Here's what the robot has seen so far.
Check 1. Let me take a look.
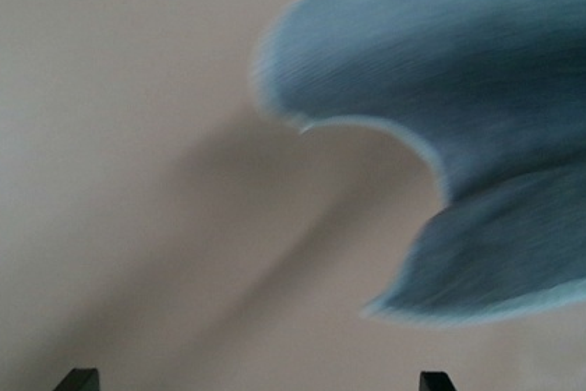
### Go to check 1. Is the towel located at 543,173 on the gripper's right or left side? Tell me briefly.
Right, as far as I can tell.

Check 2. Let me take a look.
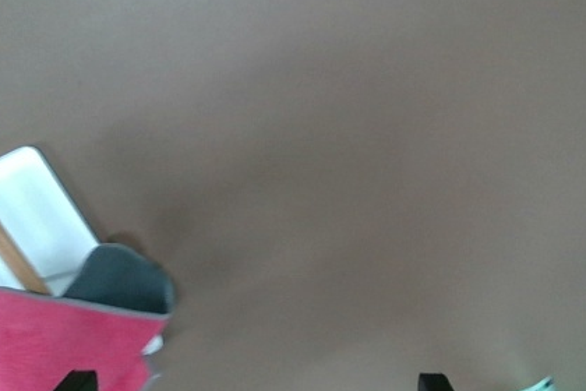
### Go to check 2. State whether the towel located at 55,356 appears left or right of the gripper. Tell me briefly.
Looks like left.

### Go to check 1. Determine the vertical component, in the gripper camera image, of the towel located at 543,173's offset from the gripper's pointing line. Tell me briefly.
Nudge it 5.6 cm up.

